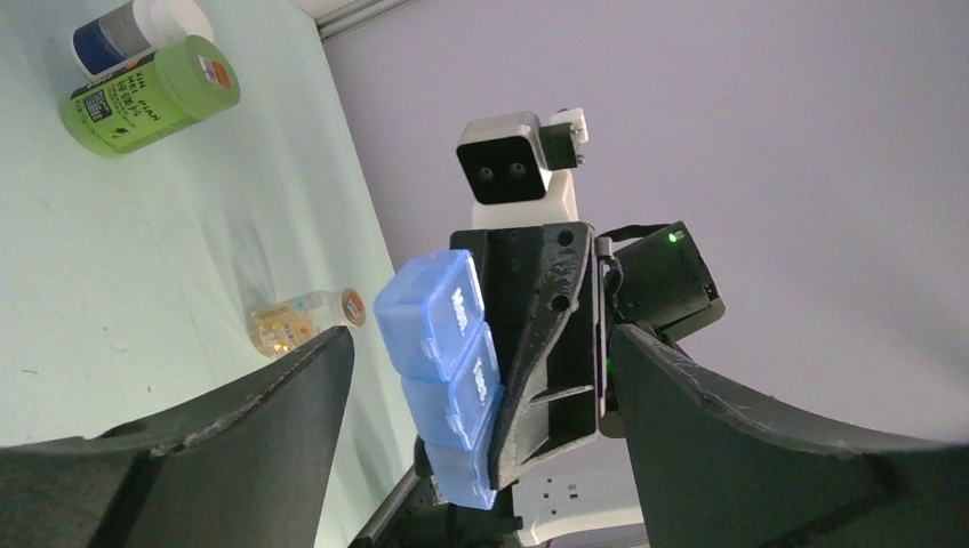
Along its longest axis, how long is the green bottle? (Unit: mm) Answer in JSON. Answer: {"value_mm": 116}
Estimate the true distance between the green bottle located at column 173, row 88 and the blue label located at column 98, row 56. (Unit: mm) Answer in JSON. Answer: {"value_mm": 91}
Do you think the blue pill box located at column 429, row 305 or the blue label located at column 98, row 56 is closer to the camera? Answer in JSON. Answer: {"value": "blue pill box"}
Tell me the distance from the viewpoint to the green bottle. (Unit: mm) Answer in JSON. Answer: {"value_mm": 318}
